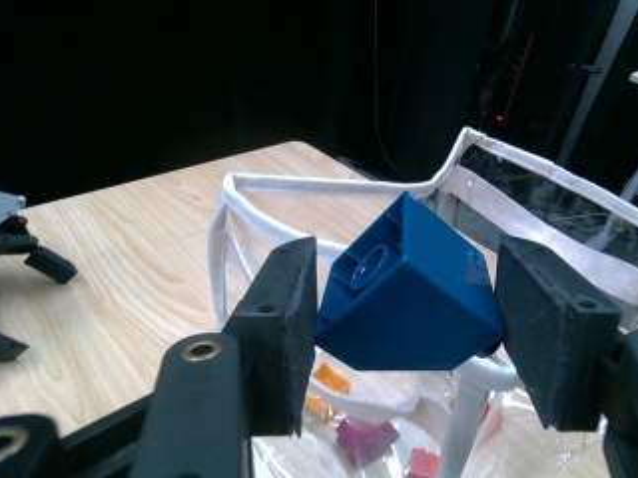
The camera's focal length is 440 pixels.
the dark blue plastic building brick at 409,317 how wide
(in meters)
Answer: Probably around 0.040 m.
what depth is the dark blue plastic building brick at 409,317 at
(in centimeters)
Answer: Around 9.2 cm.
